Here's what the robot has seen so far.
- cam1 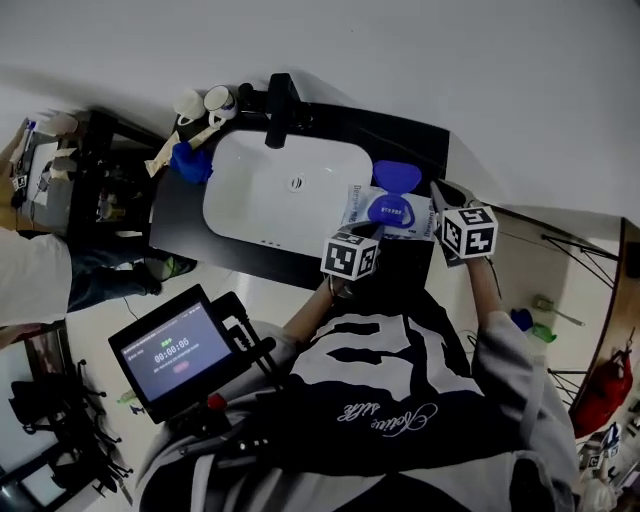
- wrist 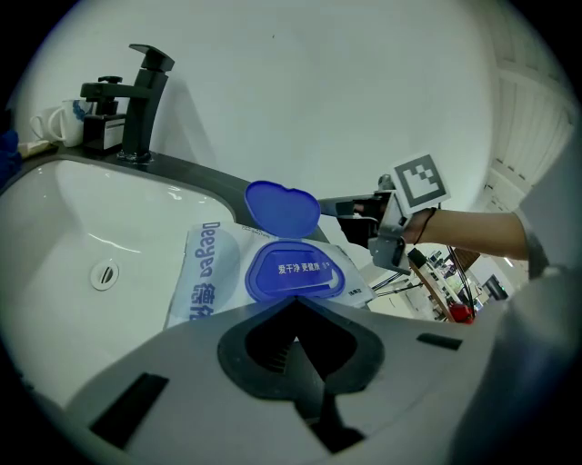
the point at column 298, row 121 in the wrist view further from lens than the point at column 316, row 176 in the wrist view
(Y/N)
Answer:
N
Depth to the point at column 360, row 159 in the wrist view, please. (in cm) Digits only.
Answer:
34.8
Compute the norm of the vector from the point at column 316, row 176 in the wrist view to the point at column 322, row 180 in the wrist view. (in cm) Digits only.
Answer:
2.5
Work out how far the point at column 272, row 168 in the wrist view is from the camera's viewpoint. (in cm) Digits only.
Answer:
31.5
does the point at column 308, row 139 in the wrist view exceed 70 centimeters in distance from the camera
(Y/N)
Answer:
N
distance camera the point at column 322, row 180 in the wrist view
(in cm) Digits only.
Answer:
37.3
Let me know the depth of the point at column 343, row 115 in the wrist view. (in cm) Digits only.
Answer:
25.7
